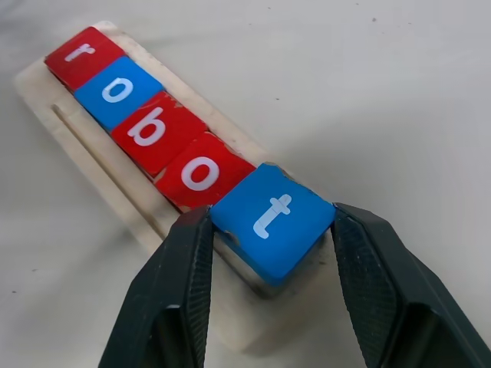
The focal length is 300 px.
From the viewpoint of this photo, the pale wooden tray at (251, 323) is 10.0 cm away.
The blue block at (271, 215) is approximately 3.1 cm in width.
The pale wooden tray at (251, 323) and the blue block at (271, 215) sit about 3.7 cm from each other.
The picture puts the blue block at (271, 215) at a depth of 9.6 cm.
